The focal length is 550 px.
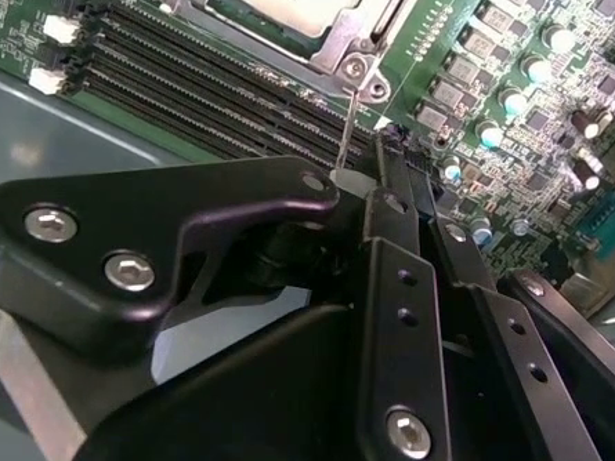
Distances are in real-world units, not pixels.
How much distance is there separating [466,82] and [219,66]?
0.296ft

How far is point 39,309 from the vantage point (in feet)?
0.232

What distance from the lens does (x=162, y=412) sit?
63mm

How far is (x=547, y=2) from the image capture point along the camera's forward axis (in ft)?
0.582

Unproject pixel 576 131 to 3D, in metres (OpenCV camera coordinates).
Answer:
(0.104, -0.038, 0.200)

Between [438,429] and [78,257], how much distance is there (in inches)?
1.96

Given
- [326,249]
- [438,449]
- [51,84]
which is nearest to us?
[438,449]

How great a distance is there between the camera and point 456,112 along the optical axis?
0.661ft

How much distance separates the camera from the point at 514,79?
193mm

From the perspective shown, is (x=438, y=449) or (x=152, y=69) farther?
(x=152, y=69)

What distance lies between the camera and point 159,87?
20.8 centimetres

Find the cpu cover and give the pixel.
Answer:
[361, 43]

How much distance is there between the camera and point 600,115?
0.195 m

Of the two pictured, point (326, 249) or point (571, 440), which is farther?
point (326, 249)

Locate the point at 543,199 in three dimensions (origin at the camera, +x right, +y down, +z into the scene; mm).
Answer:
(97, -13, 217)

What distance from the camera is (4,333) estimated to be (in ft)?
0.242

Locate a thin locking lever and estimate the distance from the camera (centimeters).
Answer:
[347, 135], 20.6 centimeters

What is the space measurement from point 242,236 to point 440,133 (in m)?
0.127
